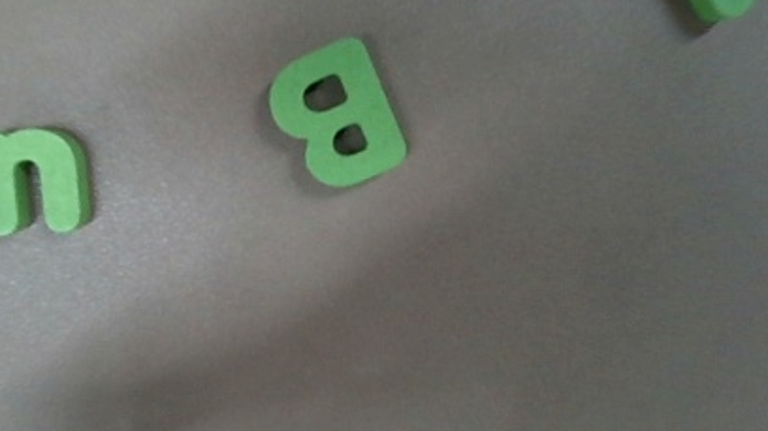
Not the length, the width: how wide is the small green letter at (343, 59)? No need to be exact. 2 cm
